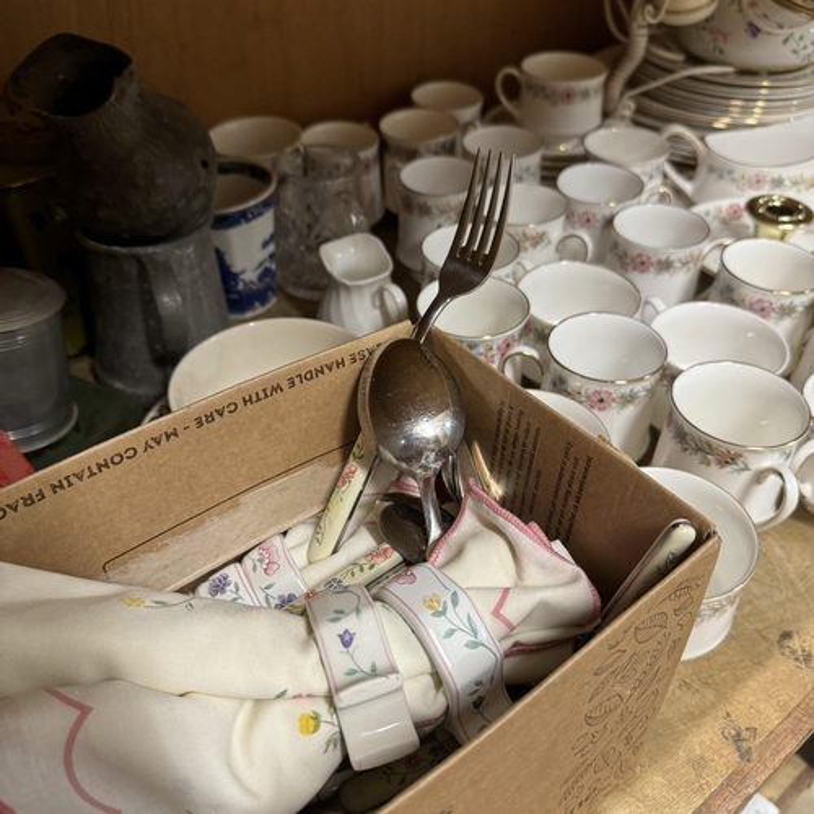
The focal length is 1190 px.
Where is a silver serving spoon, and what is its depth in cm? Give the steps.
Pixel: (412, 417)
Opposite edges: (396, 339), (438, 536)
Size in pixels = sqrt((438 - 396)^2 + (536 - 339)^2) = 201 px
Real size ≈ 8.3 cm
Depth = focal length * real size / size in pixels = 1190 * 8.3 / 201 = 49.1 cm
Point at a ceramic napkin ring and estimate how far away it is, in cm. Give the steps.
Pixel: (362, 678)
Opposite edges: (336, 590), (388, 762)
Size in pixels = sqrt((388 - 336)^2 + (762 - 590)^2) = 180 px
Real size ≈ 6.4 cm
Depth = focal length * real size / size in pixels = 1190 * 6.4 / 180 = 42.3 cm
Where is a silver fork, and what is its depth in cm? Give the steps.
Pixel: (451, 285)
Opposite edges: (315, 559), (513, 158)
Size in pixels = sqrt((513 - 315)^2 + (559 - 158)^2) = 447 px
Real size ≈ 20.7 cm
Depth = focal length * real size / size in pixels = 1190 * 20.7 / 447 = 55.1 cm
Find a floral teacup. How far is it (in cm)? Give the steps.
Pixel: (608, 371)
Opposite edges: (575, 316), (648, 445)
Size in pixels = sqrt((648 - 575)^2 + (445 - 316)^2) = 148 px
Real size ≈ 7.5 cm
Depth = focal length * real size / size in pixels = 1190 * 7.5 / 148 = 60.3 cm
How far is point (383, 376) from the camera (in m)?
0.499
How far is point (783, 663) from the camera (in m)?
0.509
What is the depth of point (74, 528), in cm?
46.4
